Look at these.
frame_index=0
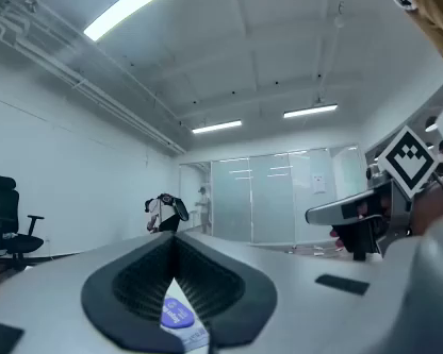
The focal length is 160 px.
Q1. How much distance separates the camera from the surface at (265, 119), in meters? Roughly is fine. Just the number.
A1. 4.6

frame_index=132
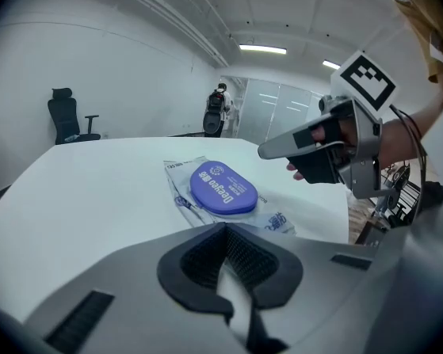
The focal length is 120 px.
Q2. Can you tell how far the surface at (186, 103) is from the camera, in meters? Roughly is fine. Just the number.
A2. 3.0

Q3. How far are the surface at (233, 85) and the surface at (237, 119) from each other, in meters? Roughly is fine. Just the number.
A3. 1.2

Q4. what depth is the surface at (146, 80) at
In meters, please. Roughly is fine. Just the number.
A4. 1.7

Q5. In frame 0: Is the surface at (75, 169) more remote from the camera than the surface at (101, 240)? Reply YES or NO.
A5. NO.

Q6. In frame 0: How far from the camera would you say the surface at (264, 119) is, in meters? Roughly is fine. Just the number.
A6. 4.6

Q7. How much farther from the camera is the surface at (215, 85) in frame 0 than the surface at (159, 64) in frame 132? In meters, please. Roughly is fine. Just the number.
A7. 1.6

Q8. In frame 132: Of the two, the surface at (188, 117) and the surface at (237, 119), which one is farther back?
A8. surface at (237, 119)

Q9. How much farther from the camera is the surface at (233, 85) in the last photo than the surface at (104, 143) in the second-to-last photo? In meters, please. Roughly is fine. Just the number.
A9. 1.0

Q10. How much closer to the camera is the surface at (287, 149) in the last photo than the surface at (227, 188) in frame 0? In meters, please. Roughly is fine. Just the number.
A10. 4.4

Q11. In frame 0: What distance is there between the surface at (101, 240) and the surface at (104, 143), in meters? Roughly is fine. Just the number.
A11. 1.9

